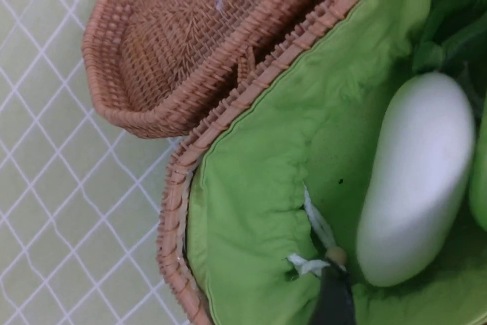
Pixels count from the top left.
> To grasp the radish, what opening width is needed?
51 millimeters.
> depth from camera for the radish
241 millimeters.
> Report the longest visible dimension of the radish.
118 millimeters.
